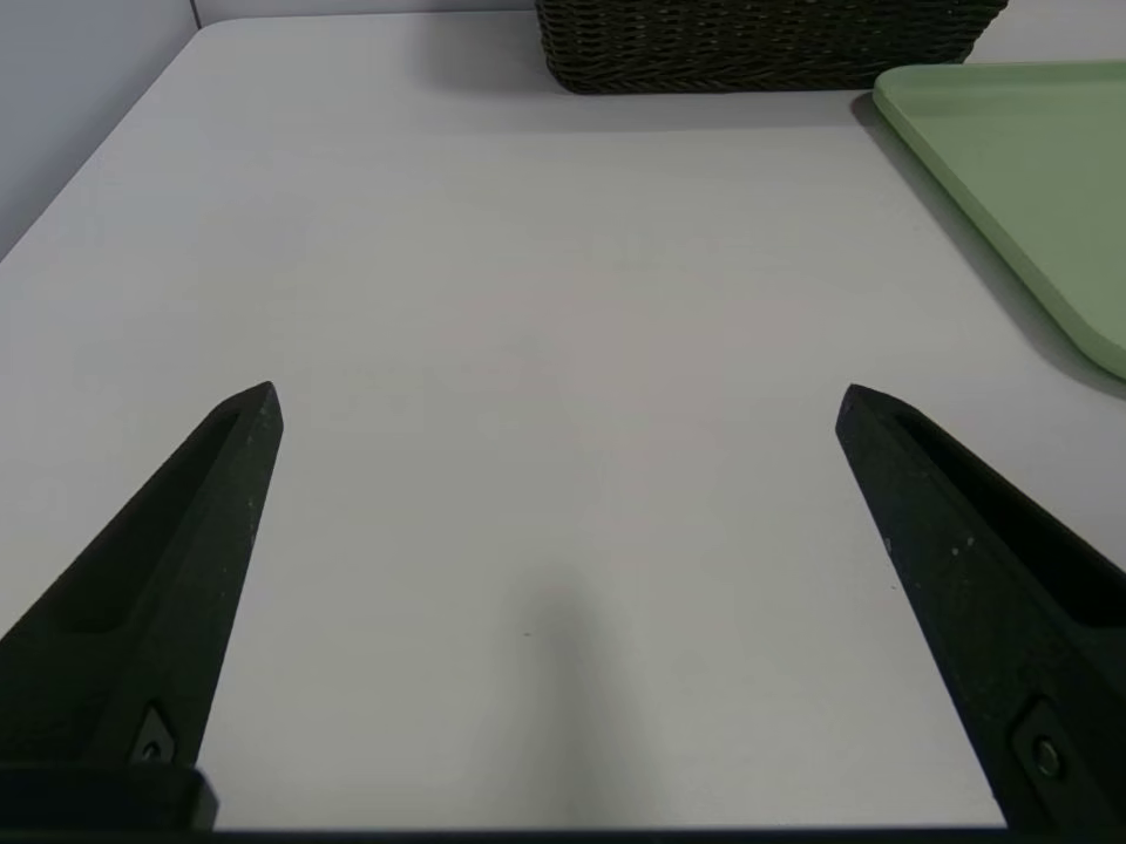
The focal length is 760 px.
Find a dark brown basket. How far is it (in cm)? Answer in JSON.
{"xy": [625, 45], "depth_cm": 41.3}
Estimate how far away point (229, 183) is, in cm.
37.5
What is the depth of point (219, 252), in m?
0.328
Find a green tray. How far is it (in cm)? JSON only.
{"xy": [1079, 156], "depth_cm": 36.5}
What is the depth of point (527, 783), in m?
0.167
